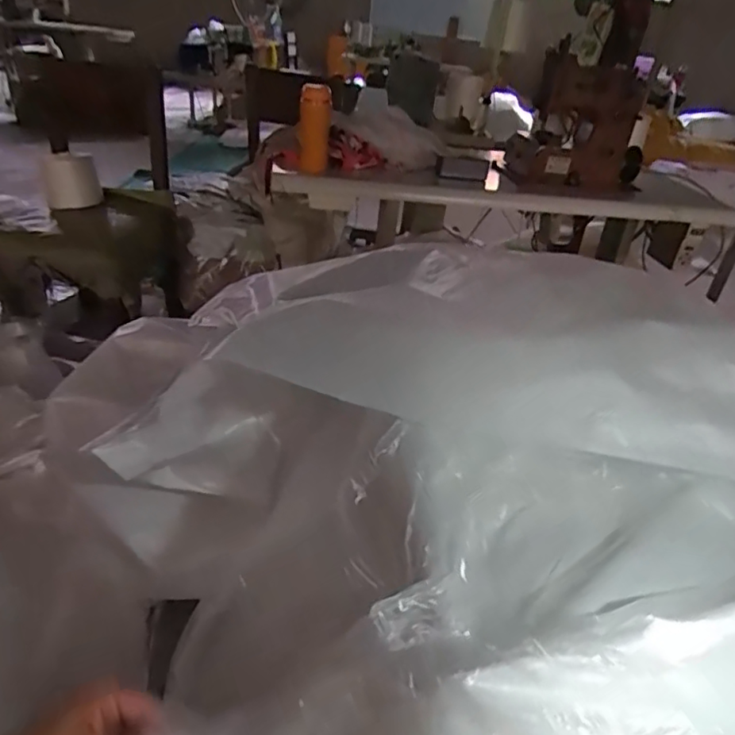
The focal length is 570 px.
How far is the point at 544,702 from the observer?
0.958ft

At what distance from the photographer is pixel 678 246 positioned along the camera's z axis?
57.55 inches

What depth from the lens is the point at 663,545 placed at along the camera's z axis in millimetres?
378

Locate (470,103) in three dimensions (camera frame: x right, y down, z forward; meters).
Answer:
(0.389, -0.998, 2.150)

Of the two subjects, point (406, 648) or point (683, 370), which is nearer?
point (406, 648)

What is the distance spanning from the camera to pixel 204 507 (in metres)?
0.687

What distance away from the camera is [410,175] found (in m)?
1.364

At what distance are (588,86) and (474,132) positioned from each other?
0.566 metres

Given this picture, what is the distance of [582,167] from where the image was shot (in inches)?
55.66

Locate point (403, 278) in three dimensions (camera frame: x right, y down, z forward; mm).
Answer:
(46, -114, 725)

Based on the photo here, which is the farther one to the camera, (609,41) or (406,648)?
(609,41)

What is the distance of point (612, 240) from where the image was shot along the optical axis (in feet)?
5.559

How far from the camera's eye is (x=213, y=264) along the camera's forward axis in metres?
1.851

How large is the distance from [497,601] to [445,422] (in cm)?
14.0

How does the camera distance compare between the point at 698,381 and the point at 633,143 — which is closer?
the point at 698,381

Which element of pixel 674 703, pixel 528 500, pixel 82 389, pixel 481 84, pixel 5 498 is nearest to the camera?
pixel 674 703

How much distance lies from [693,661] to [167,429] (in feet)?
1.551

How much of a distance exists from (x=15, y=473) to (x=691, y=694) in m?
1.366

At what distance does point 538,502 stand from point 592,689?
0.154 m

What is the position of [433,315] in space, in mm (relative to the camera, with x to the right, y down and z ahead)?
(74, -58, 633)

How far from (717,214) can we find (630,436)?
4.202 ft

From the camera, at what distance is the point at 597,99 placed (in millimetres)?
1339

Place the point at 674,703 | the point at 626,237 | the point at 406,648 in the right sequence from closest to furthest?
the point at 674,703 < the point at 406,648 < the point at 626,237
